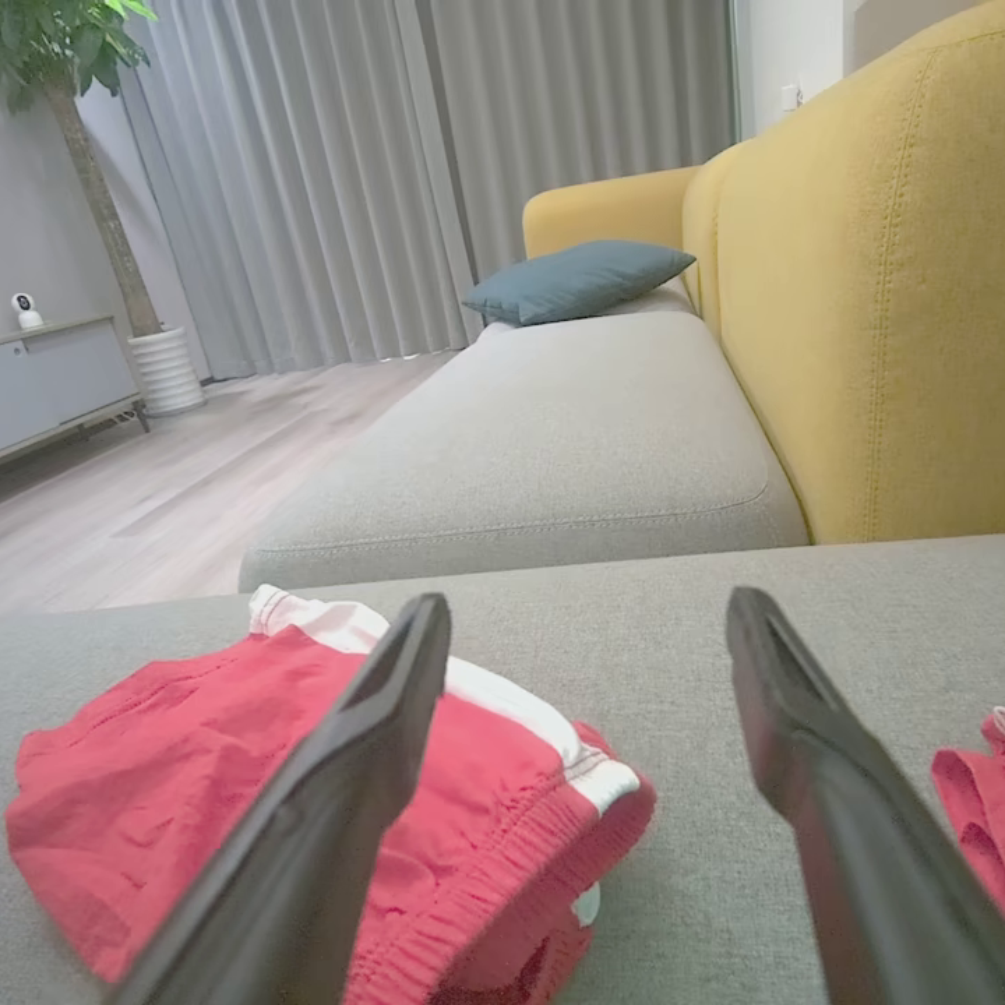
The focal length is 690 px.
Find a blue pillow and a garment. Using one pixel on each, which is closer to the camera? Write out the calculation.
Blue pillow: at (556, 288), depth ≈ 162.8 cm
Garment: at (525, 818), depth ≈ 18.1 cm
Compare the depths: 18.1 < 162.8
Closer: garment
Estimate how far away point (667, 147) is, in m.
3.274
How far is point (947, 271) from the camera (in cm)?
45.0
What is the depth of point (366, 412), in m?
2.710
